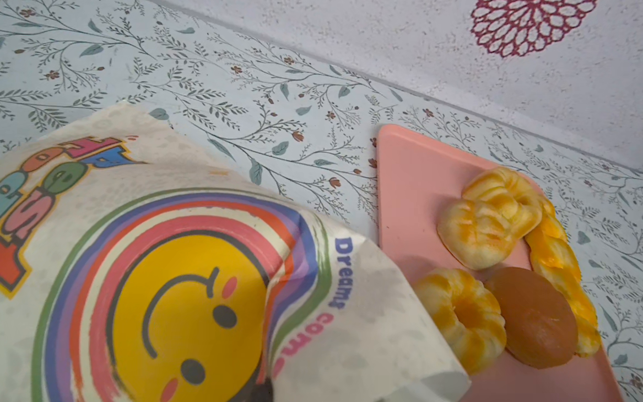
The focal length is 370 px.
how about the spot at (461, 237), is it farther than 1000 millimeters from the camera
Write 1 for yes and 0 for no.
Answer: 0
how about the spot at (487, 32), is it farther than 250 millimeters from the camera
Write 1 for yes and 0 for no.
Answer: 1
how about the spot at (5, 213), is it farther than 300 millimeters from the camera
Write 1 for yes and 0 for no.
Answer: 0
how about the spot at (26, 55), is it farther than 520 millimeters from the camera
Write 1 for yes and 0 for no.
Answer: 0
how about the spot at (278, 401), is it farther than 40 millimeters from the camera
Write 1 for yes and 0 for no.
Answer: 1
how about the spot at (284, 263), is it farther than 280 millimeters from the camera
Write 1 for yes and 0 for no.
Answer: 0
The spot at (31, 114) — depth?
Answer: Around 335 millimeters
